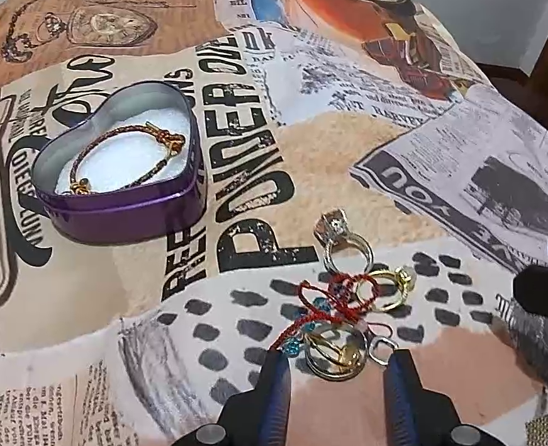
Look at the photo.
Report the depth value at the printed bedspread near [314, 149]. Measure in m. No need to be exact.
approximately 0.21m

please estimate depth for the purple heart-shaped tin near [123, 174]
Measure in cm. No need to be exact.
approximately 19cm

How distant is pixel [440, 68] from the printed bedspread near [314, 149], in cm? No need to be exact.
approximately 39cm

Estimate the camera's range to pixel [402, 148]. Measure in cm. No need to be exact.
approximately 23cm

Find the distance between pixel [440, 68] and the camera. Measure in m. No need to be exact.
approximately 0.48m

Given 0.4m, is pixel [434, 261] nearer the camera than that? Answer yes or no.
yes

